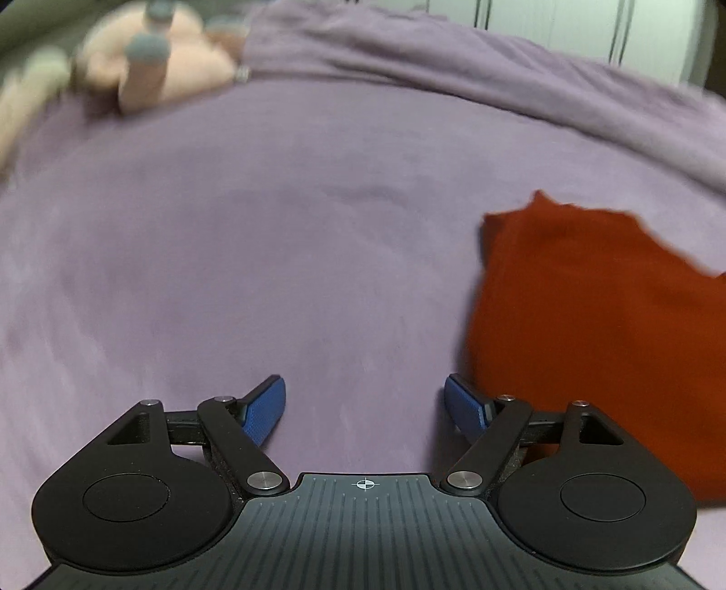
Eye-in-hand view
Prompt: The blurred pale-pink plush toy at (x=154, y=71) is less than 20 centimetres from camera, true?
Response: no

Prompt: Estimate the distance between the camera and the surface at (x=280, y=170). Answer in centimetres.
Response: 31.0 centimetres

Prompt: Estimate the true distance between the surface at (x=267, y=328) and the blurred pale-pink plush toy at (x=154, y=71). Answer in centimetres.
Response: 58.6 centimetres

